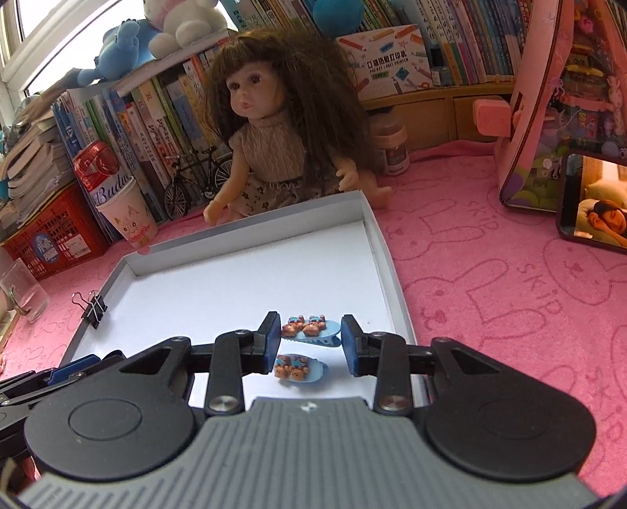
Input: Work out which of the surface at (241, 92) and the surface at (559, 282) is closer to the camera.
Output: The surface at (559, 282)
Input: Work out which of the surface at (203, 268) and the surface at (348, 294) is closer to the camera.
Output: The surface at (348, 294)
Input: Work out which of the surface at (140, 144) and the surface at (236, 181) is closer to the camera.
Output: The surface at (236, 181)
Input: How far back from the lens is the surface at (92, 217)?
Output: 44.0 centimeters
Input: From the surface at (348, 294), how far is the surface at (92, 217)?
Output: 50.2 centimeters
